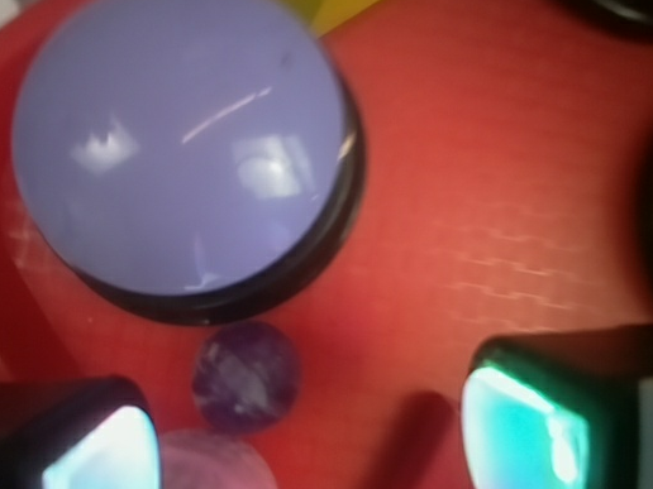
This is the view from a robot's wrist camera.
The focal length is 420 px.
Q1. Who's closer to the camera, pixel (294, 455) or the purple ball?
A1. Closer: the purple ball

